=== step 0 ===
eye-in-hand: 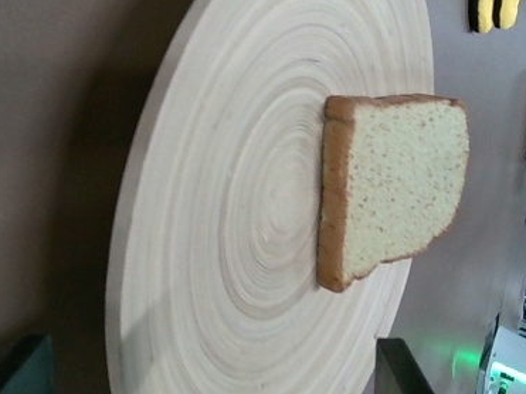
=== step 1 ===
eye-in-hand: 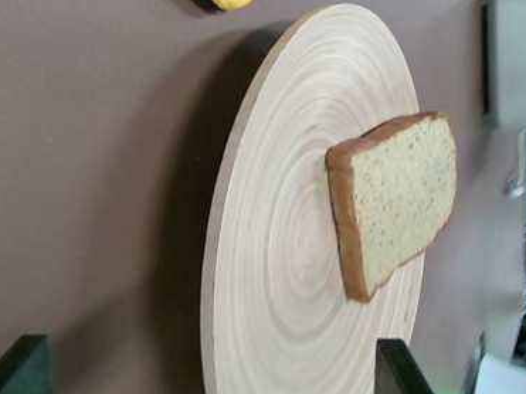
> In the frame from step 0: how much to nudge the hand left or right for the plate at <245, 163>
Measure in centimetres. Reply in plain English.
The lateral move that lines the hand up with the plate at <245, 163> is 0.8 cm to the right.
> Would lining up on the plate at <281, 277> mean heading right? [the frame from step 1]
yes
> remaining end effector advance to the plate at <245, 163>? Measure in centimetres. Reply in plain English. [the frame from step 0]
Along the gripper's pointing direction, the plate at <245, 163> lies ahead of the fingertips by 9.7 cm.
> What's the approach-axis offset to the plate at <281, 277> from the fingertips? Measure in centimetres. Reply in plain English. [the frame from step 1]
Only counting the approach direction, the plate at <281, 277> is forward of the fingertip plane by 15.3 cm.
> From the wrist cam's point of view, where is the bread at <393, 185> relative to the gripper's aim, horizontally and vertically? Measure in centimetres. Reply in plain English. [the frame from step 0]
To center the bread at <393, 185> on the tool axis, the gripper moves 10.1 cm to the right and 1.8 cm up.
